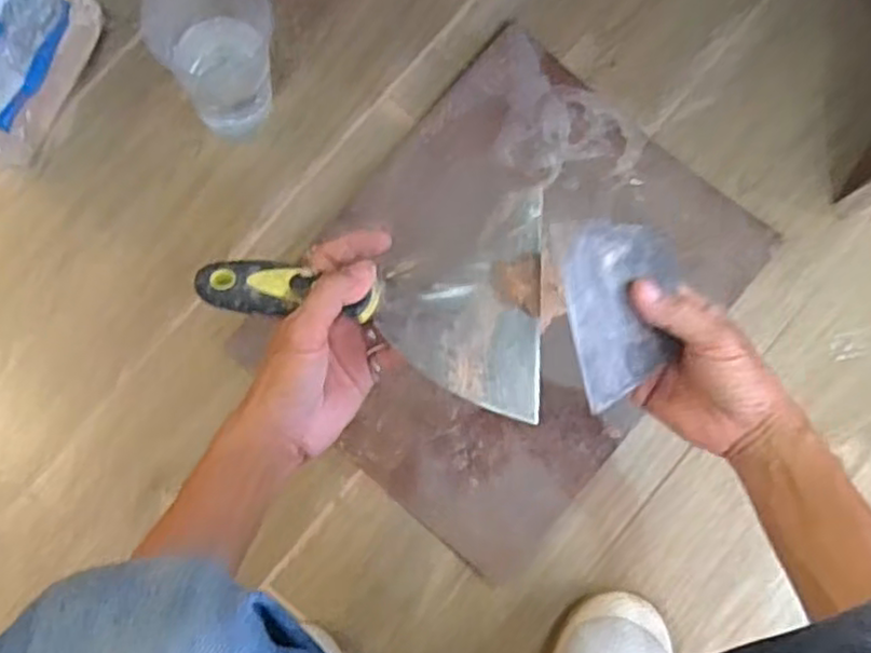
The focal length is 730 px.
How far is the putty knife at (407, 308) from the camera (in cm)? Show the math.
Opposite edges: (193, 289), (539, 289)
Actual size parallel to the image plane ≈ 20.6 cm
Size in the image = 539 − 193 = 346 px
Depth = focal length × actual size ÷ size in the image = 730 × 20.6 ÷ 346 = 43.5 cm
